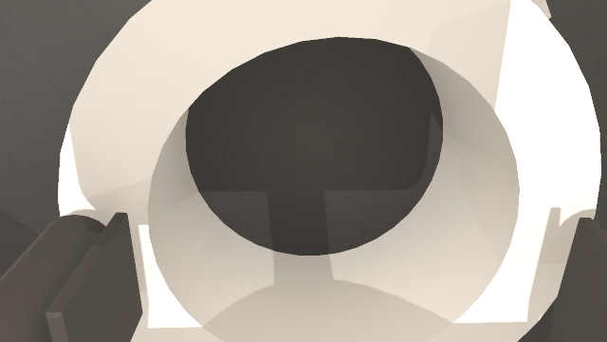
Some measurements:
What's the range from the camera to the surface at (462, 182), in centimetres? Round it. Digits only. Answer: 13
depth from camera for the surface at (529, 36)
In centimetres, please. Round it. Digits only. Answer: 9
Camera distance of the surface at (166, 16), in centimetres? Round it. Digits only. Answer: 8
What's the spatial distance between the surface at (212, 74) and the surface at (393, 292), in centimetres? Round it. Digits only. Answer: 8
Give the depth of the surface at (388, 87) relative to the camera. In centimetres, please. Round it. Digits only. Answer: 14
